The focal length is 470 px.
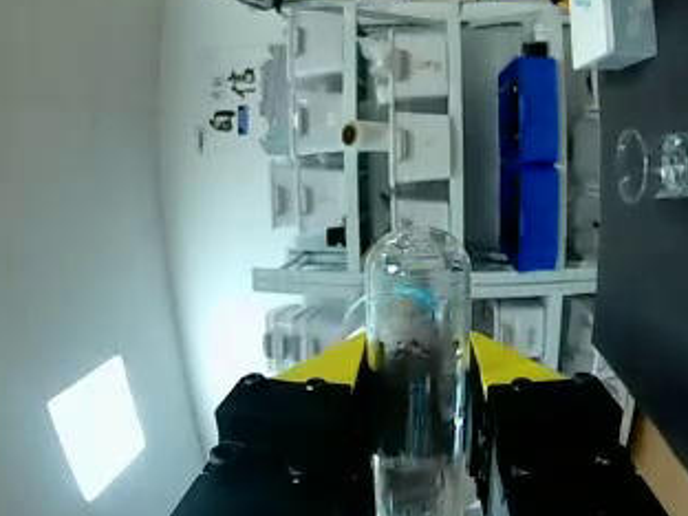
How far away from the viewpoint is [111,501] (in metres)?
2.07

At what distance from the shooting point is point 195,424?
302.0 cm

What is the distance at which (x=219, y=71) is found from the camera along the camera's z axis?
238.8cm

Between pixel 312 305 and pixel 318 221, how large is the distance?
516 millimetres

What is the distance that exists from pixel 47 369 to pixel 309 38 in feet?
6.11

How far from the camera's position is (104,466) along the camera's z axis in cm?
200.8

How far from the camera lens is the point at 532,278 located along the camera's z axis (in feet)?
5.89

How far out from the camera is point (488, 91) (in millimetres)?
2139

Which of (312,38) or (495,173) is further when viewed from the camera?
(495,173)

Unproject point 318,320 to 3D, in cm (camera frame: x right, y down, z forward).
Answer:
(-12.2, 29.3, 215.8)

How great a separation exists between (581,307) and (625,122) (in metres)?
1.65

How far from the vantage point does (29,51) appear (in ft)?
4.89

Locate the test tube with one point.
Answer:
(417, 495)

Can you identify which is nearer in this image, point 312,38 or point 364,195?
point 312,38

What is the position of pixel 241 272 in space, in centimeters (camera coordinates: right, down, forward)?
(-58.7, 9.4, 263.2)

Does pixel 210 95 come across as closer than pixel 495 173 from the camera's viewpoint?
No

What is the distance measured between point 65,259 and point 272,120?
1.29m

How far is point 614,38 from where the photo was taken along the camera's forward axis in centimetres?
38.6
